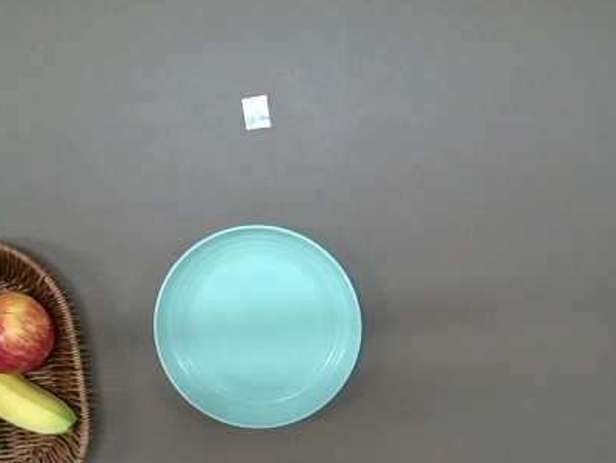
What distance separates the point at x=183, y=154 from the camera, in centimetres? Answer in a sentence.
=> The camera sees the point at x=183, y=154 at a depth of 57.2 cm.
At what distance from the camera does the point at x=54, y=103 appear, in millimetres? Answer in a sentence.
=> The range from the camera to the point at x=54, y=103 is 565 mm.
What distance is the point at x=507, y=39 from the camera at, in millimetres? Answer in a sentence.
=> The z-distance from the camera to the point at x=507, y=39 is 572 mm.
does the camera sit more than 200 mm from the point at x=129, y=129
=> yes
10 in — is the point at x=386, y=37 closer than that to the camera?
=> no
